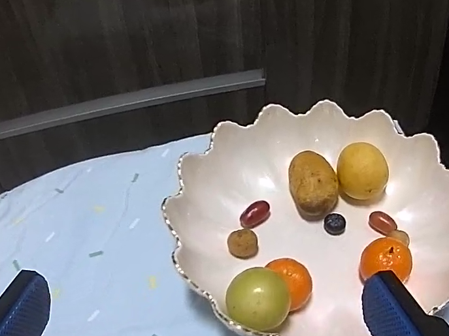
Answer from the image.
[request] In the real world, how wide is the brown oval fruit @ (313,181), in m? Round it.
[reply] Close to 0.05 m.
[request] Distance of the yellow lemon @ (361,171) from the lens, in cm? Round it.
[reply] Around 37 cm.
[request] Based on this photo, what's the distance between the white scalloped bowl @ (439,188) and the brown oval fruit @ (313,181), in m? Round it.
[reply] About 0.13 m, straight-line.
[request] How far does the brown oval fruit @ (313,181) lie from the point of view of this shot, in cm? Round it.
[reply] Around 38 cm.
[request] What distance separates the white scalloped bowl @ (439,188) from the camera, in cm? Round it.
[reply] Roughly 35 cm.
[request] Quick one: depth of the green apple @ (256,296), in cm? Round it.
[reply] The green apple @ (256,296) sits about 26 cm away.
